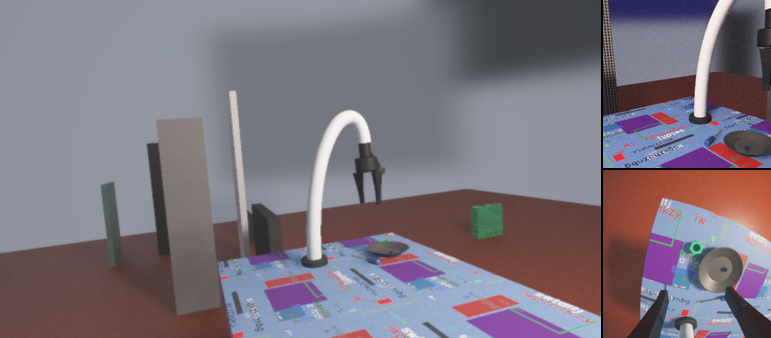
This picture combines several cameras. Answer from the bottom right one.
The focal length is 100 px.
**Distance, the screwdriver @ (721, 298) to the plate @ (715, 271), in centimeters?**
around 10.3 centimeters

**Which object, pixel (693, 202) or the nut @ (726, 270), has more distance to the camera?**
pixel (693, 202)

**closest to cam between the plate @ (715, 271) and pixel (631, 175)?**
the plate @ (715, 271)

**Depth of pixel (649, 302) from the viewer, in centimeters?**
around 29.4 centimeters

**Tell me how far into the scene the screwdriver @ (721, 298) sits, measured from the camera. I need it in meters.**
around 0.284 meters

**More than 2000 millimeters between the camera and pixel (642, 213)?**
nope

